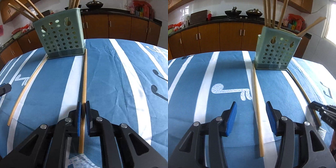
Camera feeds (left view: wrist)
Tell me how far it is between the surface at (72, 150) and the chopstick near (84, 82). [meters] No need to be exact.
That's roughly 0.12 m.
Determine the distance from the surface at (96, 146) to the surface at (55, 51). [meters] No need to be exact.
They're about 0.26 m apart.
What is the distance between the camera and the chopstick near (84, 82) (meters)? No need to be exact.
It's 0.16 m away.
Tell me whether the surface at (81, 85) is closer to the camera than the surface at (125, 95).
No
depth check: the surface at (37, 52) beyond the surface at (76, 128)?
Yes
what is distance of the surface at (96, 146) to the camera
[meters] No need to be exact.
0.09 m, roughly.
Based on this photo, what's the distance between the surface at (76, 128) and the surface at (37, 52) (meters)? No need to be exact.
Estimated: 0.38 m.
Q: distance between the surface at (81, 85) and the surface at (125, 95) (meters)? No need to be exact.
Estimated: 0.09 m.
